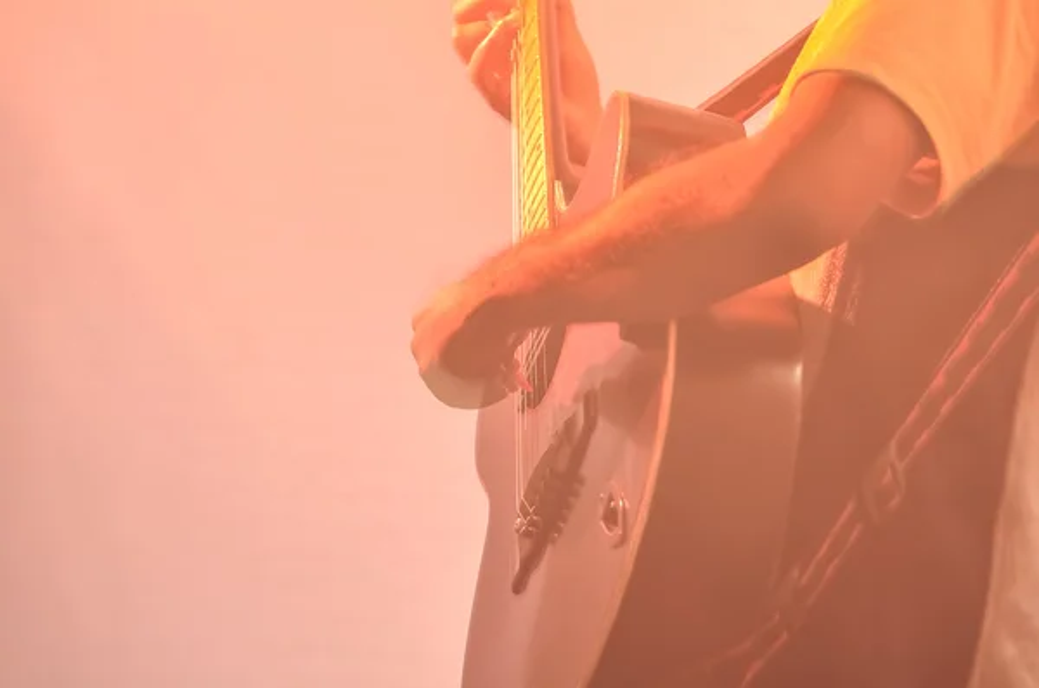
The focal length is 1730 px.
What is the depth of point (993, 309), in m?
1.063
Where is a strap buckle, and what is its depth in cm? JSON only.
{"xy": [882, 487], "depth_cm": 108.9}
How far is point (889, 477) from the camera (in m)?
1.085
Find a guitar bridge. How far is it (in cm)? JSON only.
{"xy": [553, 489], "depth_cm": 121.6}
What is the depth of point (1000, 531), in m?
1.036
